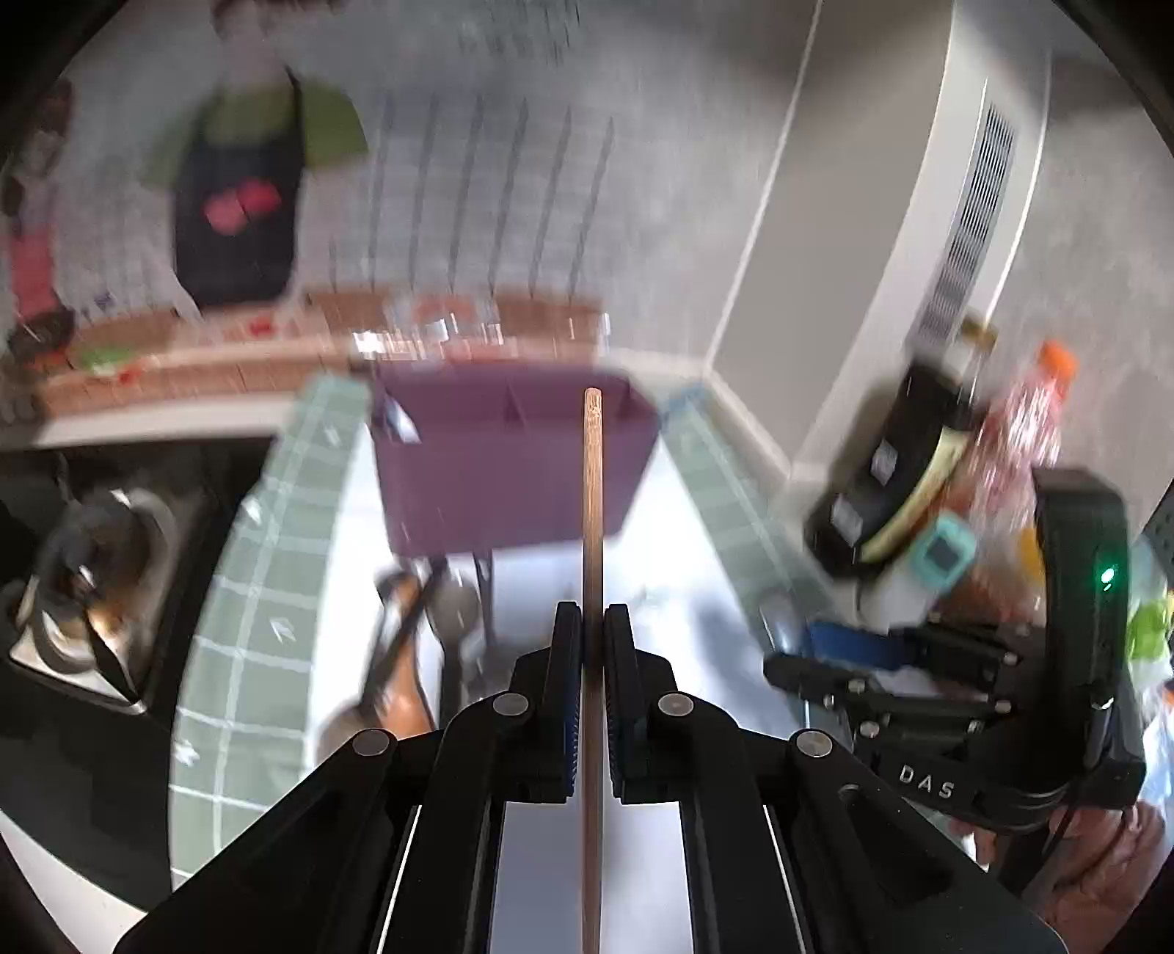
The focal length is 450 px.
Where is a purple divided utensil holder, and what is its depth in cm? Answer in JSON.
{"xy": [507, 463], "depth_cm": 26.4}
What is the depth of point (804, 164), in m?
0.322
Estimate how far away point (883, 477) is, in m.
0.311
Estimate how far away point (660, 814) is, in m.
0.202
